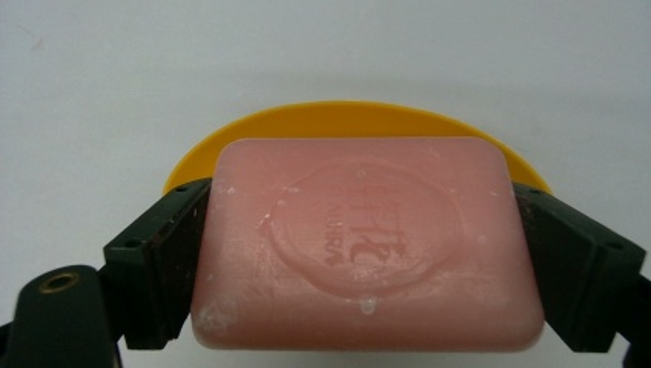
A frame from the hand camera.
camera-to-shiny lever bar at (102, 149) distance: shiny lever bar not visible
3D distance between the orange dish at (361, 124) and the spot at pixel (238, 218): 62mm
